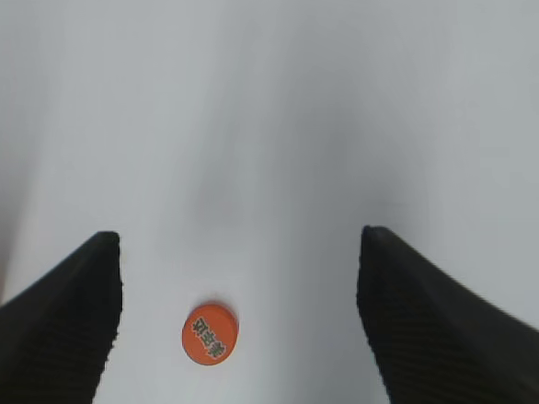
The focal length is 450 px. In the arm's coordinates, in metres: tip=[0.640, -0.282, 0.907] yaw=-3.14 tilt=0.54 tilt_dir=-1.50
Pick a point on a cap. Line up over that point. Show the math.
Cap: at (210, 335)
Spot straight below the gripper: (247, 242)
Gap right in the image ≈ -0.020 m
Gap up in the image ≈ -0.049 m
Image right, in the arm's axes = (cos(yaw), sin(yaw)) = (cos(-3.14), sin(-3.14)) = (-1.000, -0.002)
Image up, in the arm's axes = (-sin(yaw), cos(yaw)) = (0.002, -1.000)
Move = gap right × image right + gap up × image up = -0.020 × (-1.000, -0.002) + (-0.049) × (0.002, -1.000) = (0.020, 0.049) m
Goal = tip + move = (0.640, -0.282) + (0.020, 0.049) = (0.660, -0.233) m
Distance to move = √(0.020² + 0.049²) = 0.053 m
Lined up to begin with (within 0.02 m)? 0.053 ≥ 0.02, so no
